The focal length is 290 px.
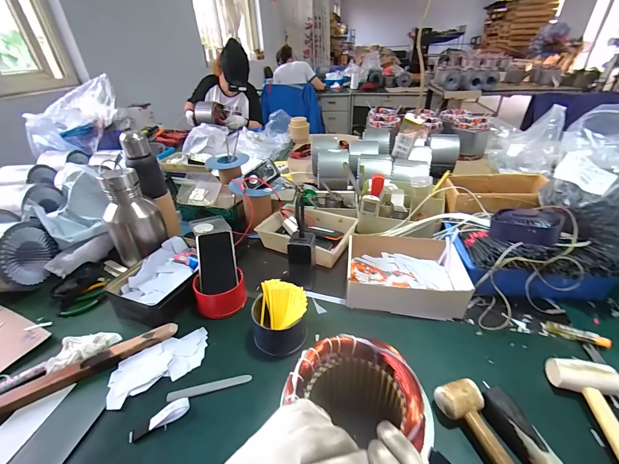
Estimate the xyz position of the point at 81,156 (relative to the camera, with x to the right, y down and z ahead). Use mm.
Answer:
(-888, -296, 1110)

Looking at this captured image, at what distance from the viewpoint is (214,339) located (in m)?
0.554

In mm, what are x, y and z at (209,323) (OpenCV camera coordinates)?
(-207, 190, 591)

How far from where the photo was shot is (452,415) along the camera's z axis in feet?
1.328

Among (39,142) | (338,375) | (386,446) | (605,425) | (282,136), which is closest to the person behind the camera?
(386,446)

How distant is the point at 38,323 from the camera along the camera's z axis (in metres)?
0.597

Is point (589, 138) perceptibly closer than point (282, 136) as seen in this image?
Yes

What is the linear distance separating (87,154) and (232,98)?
1.027 m

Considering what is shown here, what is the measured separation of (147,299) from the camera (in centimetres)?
59.7

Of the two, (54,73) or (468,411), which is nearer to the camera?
(468,411)

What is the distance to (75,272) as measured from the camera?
0.704 m

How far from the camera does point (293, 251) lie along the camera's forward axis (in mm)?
617

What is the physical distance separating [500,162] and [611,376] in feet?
3.407

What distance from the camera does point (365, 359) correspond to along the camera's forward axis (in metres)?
0.348

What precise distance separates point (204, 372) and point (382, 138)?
1057 mm

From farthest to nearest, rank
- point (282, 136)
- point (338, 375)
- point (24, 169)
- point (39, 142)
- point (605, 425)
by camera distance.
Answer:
point (282, 136) → point (39, 142) → point (24, 169) → point (605, 425) → point (338, 375)

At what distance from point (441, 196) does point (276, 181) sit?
19.18 inches

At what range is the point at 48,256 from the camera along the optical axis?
720 mm

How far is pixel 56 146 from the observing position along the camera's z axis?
1.183 m

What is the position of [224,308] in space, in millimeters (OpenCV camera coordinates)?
(-180, 162, 603)

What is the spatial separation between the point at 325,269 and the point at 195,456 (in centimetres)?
44.2

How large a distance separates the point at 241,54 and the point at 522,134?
152.8cm

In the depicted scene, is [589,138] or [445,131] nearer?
[589,138]
